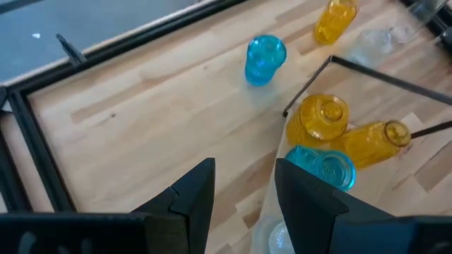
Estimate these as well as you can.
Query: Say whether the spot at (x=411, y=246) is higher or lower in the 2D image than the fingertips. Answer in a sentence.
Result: In the 2D image, the spot at (x=411, y=246) appears lower than the fingertips.
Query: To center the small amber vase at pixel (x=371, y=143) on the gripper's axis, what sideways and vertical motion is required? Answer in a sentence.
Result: Move the gripper 183 millimeters right and 68 millimeters down.
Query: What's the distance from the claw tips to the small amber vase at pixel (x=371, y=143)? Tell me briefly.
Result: Estimated at 269 millimeters.
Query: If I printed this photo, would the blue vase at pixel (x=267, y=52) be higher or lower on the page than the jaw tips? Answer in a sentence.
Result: The blue vase at pixel (x=267, y=52) is higher in the photo.
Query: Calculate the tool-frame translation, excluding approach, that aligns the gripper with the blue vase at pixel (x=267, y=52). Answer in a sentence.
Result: The sideways and vertical offset from the gripper's axis to the blue vase at pixel (x=267, y=52) is 56 millimeters right and 45 millimeters up.
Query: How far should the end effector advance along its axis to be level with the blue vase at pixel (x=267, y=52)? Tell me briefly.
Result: Approximately 311 millimeters.
